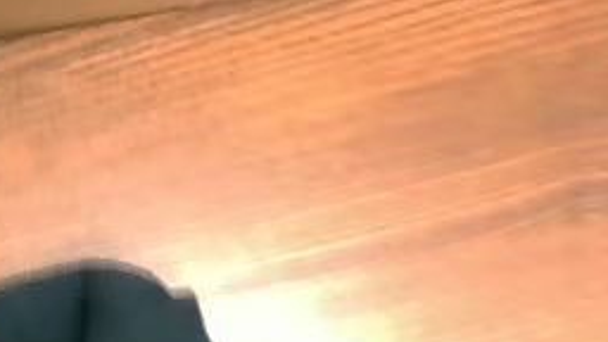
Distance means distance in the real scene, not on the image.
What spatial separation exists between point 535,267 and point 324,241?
12.0cm

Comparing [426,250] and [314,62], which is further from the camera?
[314,62]

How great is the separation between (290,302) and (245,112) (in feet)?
0.37

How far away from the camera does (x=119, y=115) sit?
42.4 cm

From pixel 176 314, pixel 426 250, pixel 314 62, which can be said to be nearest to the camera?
pixel 176 314

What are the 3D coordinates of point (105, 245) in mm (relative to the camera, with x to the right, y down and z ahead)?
(-103, 38, 390)

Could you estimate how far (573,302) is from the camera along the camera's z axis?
0.45 meters

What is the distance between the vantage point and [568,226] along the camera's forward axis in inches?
18.50

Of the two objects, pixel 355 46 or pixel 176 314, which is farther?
pixel 355 46

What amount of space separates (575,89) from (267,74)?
19.1 cm

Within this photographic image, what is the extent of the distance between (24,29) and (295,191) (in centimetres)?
17.5

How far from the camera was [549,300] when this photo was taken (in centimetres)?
44.7

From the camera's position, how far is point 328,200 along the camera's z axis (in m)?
0.44

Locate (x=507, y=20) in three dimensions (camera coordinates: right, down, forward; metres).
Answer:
(0.120, -0.090, 0.521)

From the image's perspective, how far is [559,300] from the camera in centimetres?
44.8

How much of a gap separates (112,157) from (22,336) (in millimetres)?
112

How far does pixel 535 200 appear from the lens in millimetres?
472

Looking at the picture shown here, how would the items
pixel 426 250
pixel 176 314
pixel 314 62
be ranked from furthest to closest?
pixel 314 62, pixel 426 250, pixel 176 314

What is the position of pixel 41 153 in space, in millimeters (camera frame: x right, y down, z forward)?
(-141, -11, 402)

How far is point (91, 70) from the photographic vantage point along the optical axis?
43.1 cm

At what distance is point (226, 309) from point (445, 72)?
201 millimetres

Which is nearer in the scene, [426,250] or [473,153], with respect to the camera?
[426,250]

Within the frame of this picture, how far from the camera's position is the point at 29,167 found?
0.40 metres
